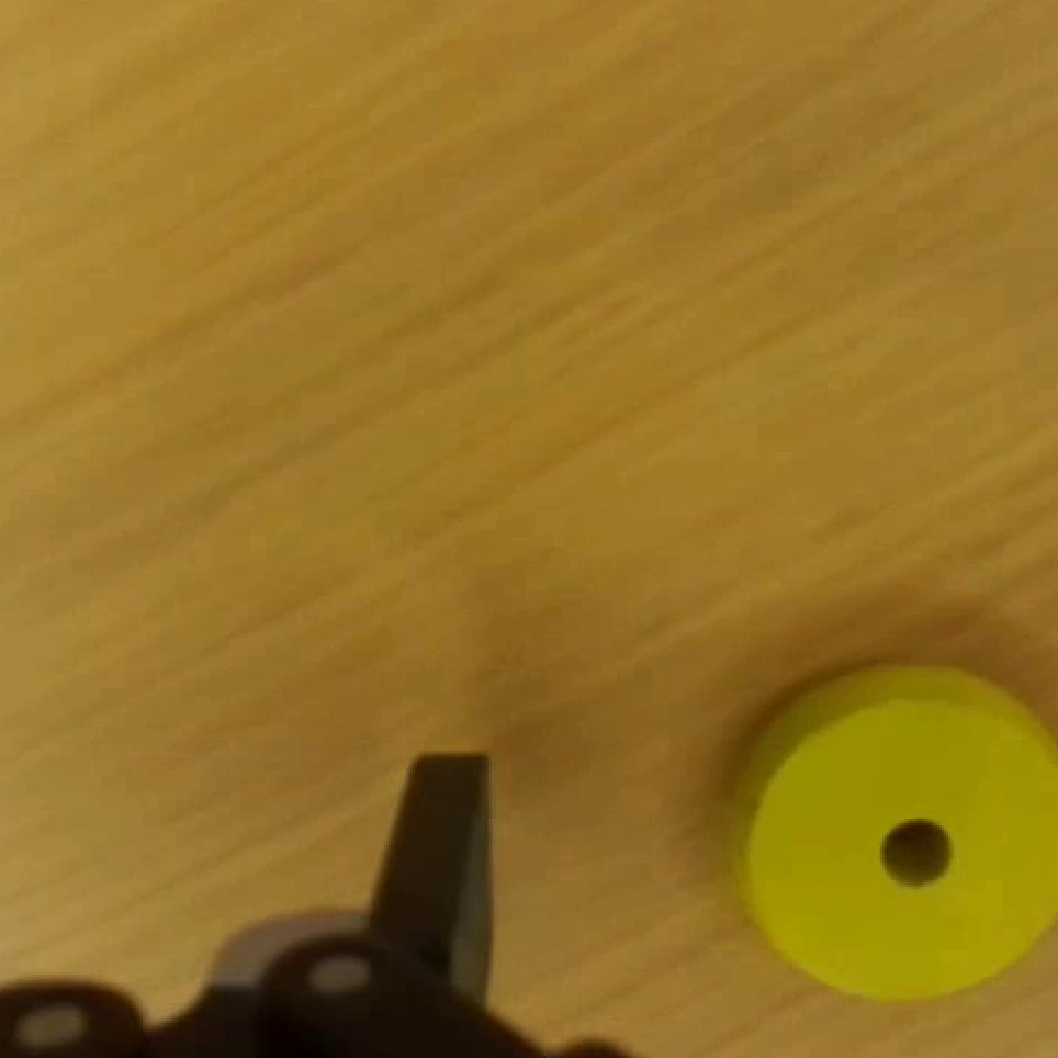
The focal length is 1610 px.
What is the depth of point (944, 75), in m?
0.152
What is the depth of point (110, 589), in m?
0.162
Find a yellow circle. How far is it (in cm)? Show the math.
Location: (905, 830)
Endpoints: (908, 668), (908, 997)
Span in the image = 997 - 668 = 329 px
Actual span ≈ 3.5 cm
Depth = focal length * actual span / span in the image = 1610 * 3.5 / 329 = 17.1 cm
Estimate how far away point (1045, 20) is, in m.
0.151
